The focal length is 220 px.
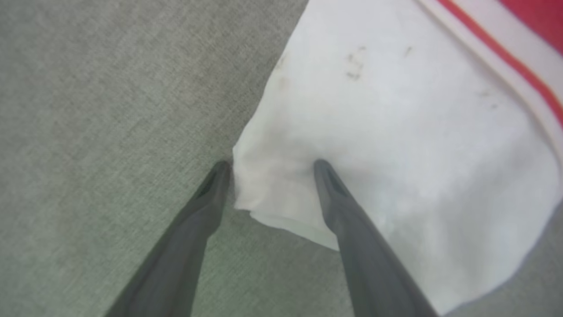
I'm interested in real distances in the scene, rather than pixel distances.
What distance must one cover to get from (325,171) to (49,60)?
0.13 metres

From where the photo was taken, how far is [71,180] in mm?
91

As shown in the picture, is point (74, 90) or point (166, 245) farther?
point (74, 90)

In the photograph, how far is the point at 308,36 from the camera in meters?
0.08

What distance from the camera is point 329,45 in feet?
0.28

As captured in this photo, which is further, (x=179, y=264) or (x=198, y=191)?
(x=198, y=191)

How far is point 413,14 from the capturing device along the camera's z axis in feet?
0.28

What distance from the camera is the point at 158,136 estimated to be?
0.09 metres

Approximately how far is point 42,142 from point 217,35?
0.295ft

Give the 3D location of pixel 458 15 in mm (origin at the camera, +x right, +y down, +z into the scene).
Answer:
(74, -56, 85)

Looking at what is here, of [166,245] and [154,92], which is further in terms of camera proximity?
[154,92]

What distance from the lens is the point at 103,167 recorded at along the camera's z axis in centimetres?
9.0

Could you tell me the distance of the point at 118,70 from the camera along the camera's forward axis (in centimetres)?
8.6

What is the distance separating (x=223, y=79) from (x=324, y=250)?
3.31 inches

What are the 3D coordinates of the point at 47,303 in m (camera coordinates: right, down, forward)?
(-0.117, 0.077, 0.099)

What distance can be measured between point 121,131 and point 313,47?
0.09 meters

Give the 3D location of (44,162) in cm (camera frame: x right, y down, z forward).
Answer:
(-10.5, 0.5, 9.1)

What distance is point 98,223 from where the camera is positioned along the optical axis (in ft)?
0.30

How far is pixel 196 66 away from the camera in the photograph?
85 millimetres

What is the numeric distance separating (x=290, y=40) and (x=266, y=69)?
15 mm

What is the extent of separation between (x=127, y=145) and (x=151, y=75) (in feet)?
0.10
